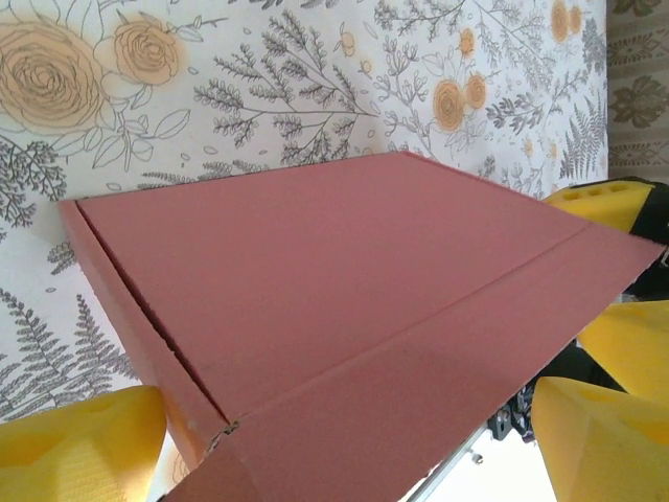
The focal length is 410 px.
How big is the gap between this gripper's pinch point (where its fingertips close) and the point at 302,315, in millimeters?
26

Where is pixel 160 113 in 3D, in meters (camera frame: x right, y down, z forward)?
(-0.081, -0.063, 0.184)

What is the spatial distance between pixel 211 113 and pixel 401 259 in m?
0.124

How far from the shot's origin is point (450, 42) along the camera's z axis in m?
0.310

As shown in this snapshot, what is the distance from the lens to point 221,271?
0.124 metres

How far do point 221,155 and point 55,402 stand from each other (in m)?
0.131

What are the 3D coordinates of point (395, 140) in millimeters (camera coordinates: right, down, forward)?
(40, -77, 283)

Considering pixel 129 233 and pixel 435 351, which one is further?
pixel 129 233

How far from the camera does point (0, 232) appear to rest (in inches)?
5.99

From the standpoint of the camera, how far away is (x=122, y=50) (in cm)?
17.1

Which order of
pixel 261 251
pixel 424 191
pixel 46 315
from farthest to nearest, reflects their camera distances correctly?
pixel 424 191 → pixel 46 315 → pixel 261 251

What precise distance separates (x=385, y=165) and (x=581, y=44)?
1.248 ft

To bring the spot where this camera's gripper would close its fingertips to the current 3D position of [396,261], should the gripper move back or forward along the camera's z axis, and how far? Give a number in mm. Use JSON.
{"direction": "forward", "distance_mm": 46}

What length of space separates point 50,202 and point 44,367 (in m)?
0.068

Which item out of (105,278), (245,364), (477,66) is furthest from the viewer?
(477,66)

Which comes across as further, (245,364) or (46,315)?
(46,315)

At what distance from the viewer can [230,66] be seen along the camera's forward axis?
0.663 feet

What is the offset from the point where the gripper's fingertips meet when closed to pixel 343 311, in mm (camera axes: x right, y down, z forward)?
(0, -18, 19)

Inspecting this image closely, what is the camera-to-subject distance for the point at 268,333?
0.101 meters

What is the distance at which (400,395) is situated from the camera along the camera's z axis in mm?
87

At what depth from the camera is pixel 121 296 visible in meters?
0.111

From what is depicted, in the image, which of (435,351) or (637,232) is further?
(637,232)

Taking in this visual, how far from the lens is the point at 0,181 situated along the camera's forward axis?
15.1cm

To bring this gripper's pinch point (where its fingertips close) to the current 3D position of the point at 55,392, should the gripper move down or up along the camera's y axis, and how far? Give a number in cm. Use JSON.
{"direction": "down", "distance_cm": 2.5}

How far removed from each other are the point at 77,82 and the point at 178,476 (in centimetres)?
19.0

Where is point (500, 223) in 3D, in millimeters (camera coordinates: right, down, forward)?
(71, -12, 179)

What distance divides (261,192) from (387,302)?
0.094m
